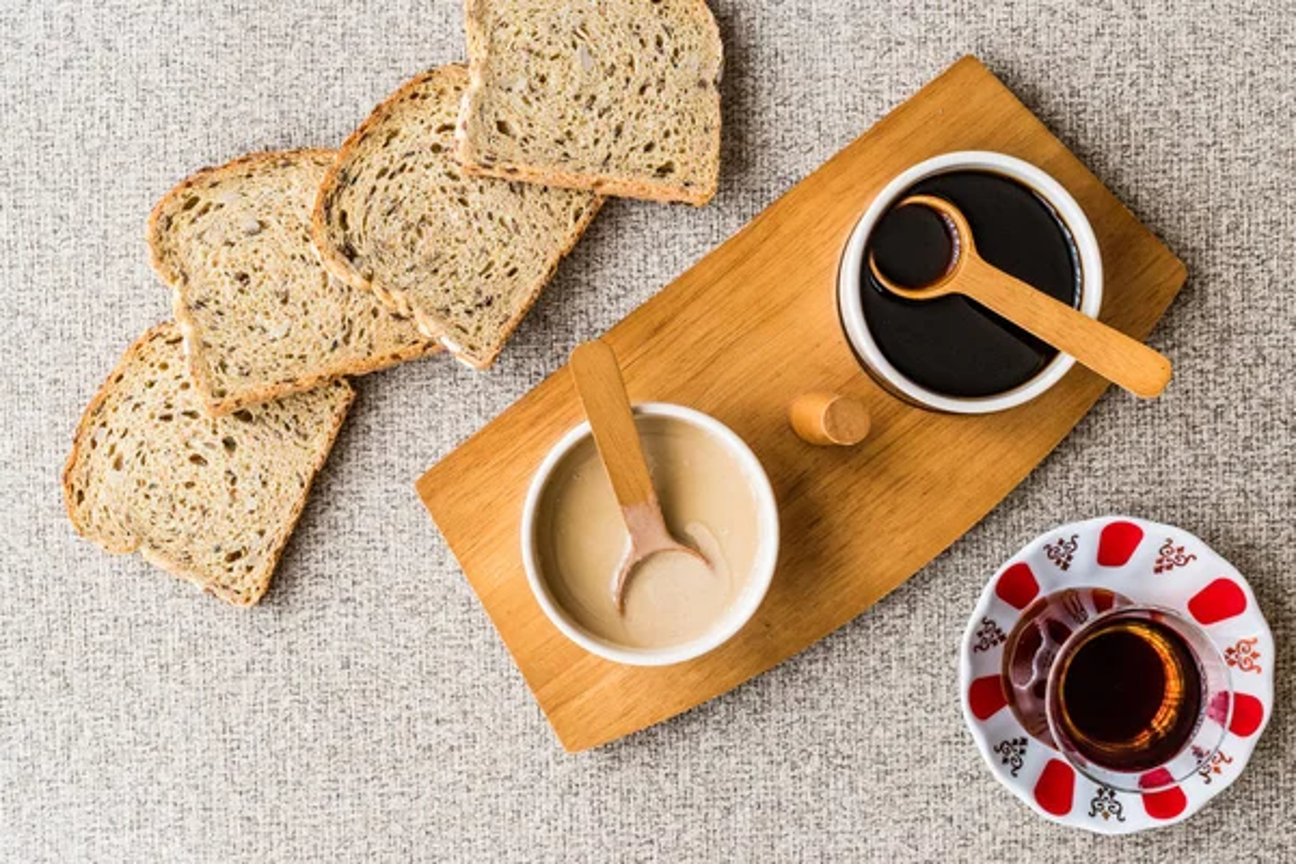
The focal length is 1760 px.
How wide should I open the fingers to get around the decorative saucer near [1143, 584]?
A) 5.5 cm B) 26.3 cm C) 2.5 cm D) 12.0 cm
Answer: D
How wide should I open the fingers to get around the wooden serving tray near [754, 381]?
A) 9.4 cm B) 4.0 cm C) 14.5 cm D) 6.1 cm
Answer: C
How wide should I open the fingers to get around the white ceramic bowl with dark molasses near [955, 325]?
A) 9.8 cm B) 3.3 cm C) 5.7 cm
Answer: A
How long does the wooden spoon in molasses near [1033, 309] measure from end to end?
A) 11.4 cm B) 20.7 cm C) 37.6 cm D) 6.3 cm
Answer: A
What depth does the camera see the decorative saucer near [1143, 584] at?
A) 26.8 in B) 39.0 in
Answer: A
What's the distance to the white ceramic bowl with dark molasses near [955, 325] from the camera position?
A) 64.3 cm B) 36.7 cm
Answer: A
